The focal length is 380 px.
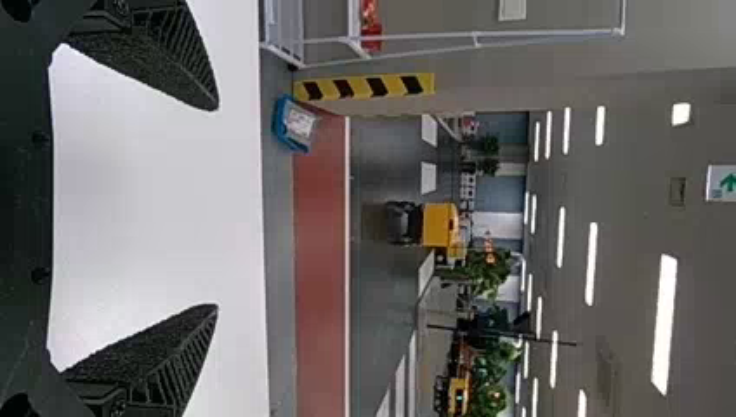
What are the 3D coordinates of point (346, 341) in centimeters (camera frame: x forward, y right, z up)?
(333.8, -19.5, -119.6)

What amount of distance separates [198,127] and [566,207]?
28.112ft

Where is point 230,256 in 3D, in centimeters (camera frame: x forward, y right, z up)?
(41.2, -15.2, -5.4)

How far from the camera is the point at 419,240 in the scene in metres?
4.87

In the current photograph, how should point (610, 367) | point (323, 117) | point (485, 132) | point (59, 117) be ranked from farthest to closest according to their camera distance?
1. point (485, 132)
2. point (610, 367)
3. point (323, 117)
4. point (59, 117)

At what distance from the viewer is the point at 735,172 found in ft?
7.60

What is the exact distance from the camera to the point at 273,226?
203.0 cm

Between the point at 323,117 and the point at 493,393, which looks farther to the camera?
the point at 493,393

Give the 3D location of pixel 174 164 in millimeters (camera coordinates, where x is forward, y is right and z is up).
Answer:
(334, -173, 38)

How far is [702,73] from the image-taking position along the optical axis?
1.64 meters

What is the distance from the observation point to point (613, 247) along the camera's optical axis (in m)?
4.90

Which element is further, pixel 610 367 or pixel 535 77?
pixel 610 367

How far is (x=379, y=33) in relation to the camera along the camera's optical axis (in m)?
1.83

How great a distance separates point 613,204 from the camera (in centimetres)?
498.2

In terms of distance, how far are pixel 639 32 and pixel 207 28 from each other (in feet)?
6.31

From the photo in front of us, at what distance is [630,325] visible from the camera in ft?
13.75

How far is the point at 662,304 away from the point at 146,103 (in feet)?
14.20

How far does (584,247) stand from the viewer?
20.568 feet

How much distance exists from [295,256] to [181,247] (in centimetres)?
214.9

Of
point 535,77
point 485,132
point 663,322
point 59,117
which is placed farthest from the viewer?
point 485,132

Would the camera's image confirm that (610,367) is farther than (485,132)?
No

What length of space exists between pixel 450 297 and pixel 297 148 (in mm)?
8509

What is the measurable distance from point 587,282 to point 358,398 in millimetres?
4276
